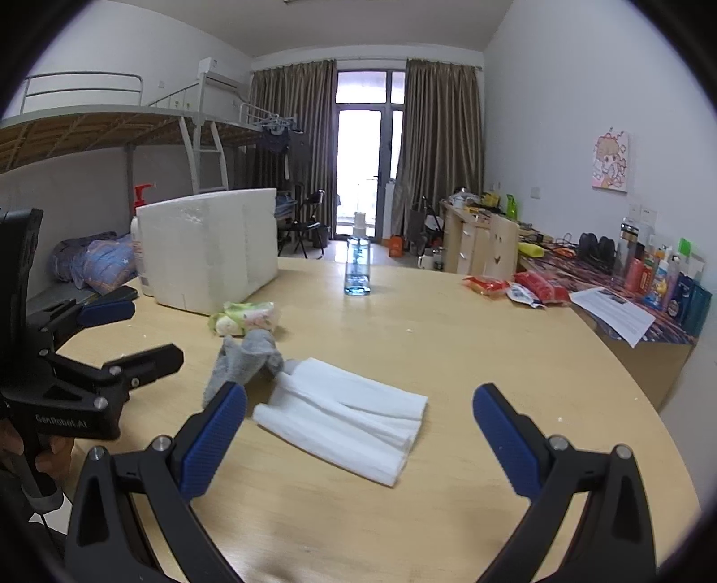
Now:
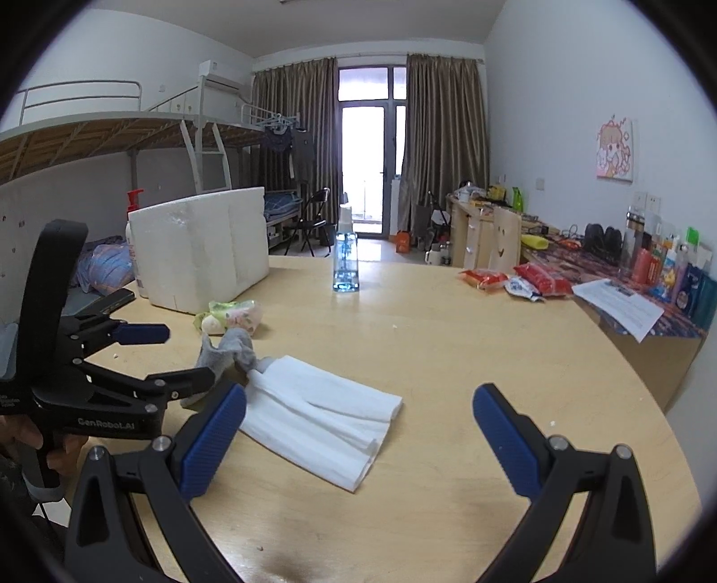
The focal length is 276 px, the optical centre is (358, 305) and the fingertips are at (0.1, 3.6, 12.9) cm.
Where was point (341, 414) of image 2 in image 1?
[375, 414]
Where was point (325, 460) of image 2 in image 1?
[363, 457]
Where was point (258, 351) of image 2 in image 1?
[282, 353]
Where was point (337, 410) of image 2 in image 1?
[370, 410]
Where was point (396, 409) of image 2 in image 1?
[423, 408]
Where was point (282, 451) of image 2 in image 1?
[318, 451]
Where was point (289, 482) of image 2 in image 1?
[327, 481]
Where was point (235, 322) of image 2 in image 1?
[253, 324]
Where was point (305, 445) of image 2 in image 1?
[342, 444]
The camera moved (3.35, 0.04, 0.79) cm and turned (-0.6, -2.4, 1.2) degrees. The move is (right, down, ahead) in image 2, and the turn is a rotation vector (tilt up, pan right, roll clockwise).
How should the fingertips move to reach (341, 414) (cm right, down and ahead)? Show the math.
In image 1: (375, 414)
Lens distortion: small
Corrected for the turn = (375, 414) rotated by (0.6, 2.4, -1.2) degrees = (389, 411)
Disparity in x = 389 - 341 = 48 px
Pixels from centre = 389 - 358 = 31 px
Depth = (focal length · move right - pixels from centre · move ahead) / disparity = (276 · 3.35 - 31 · 0.79) / 48 = (924.6 - 24.49) / 48 = 900.11 / 48 = 18.8 cm
Right of the camera ≈ -1.2 cm
Down from the camera ≈ 7.9 cm
From the fingertips = (right, down, depth) - fingertips = (-1.2, 7.9, 18.8) - (0.1, 3.6, 12.9) = (-1.3, 4.3, 5.9) cm
If I closed now, would that point be between the fingertips? no
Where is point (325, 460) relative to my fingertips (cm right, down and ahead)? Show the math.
In image 1: (363, 457)
Lens distortion: too large to triangulate
Estimated depth ≈ 15.6 cm
Right of the camera ≈ -2.1 cm
Down from the camera ≈ 10.0 cm
From the fingertips = (right, down, depth) - fingertips = (-2.1, 10.0, 15.6) - (0.1, 3.6, 12.9) = (-2.2, 6.4, 2.7) cm
If I closed now, would that point be between the fingertips? no
